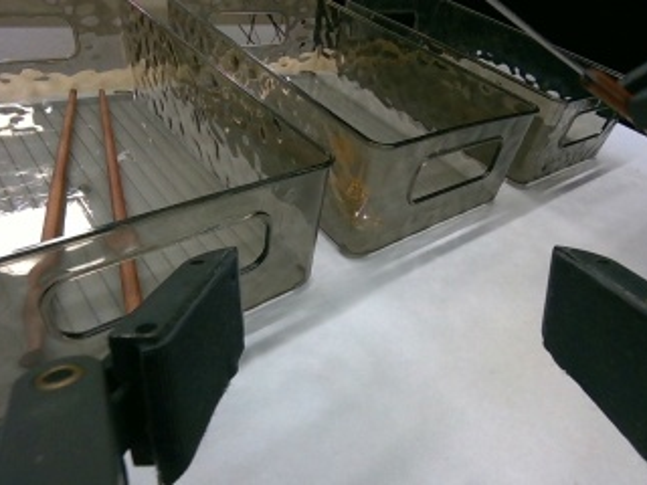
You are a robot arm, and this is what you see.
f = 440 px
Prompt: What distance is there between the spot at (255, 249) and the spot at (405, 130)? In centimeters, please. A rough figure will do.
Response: Best guess: 24 cm.

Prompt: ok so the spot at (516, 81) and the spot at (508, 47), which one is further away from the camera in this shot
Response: Probably the spot at (508, 47).

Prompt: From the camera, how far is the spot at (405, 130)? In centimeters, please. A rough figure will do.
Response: 39 cm from the camera.

